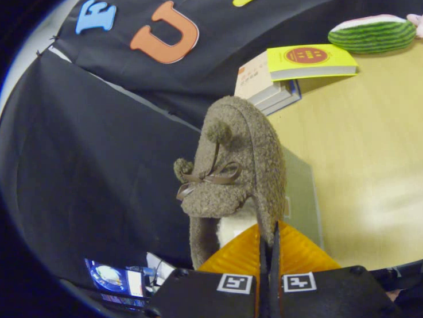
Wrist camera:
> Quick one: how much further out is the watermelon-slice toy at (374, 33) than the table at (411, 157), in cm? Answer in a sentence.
Relative to the table at (411, 157), the watermelon-slice toy at (374, 33) is further back by 4.4 cm.
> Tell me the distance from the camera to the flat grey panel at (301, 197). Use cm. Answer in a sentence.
The distance from the camera to the flat grey panel at (301, 197) is 31.7 cm.
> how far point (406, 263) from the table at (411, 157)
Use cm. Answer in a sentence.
The distance of point (406, 263) from the table at (411, 157) is about 24.6 cm.
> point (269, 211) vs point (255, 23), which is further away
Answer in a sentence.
Measured from the camera, the farther of point (269, 211) and point (255, 23) is point (255, 23).
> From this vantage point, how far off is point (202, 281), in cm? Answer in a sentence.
The camera is separated from point (202, 281) by 6.9 cm.
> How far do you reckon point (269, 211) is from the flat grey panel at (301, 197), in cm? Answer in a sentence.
Going straight from point (269, 211) to the flat grey panel at (301, 197) covers 23.3 cm.
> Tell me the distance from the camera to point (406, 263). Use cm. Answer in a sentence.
In this image, the depth of point (406, 263) is roughly 14.1 cm.
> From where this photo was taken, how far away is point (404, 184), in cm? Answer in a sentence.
The camera is separated from point (404, 184) by 20.6 cm.
